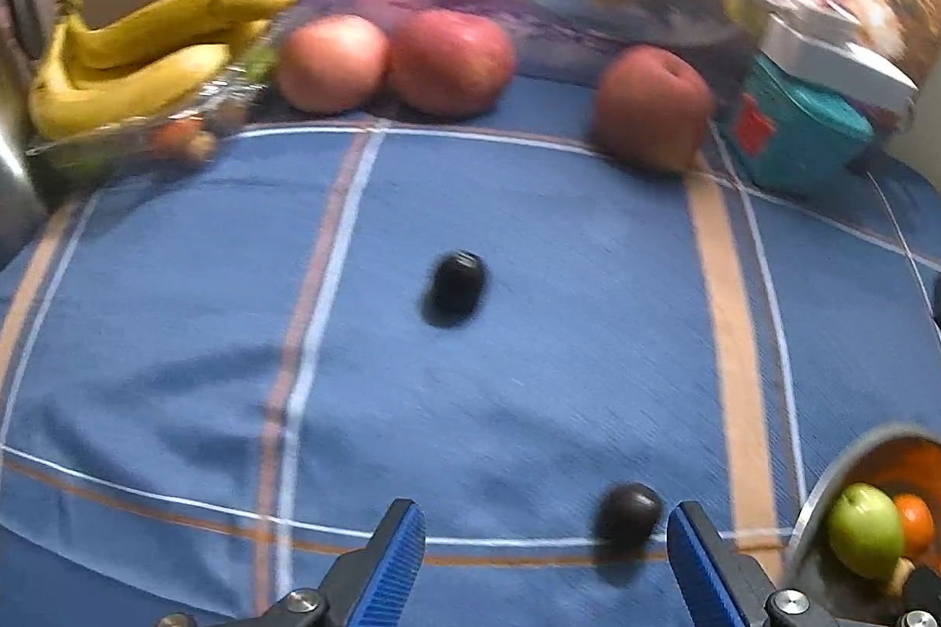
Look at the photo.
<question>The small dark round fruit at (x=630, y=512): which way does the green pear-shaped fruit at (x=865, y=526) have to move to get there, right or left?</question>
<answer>Left</answer>
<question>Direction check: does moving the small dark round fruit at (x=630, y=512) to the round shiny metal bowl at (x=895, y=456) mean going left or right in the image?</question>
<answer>Right</answer>
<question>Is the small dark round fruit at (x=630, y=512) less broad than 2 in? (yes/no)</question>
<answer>Yes</answer>
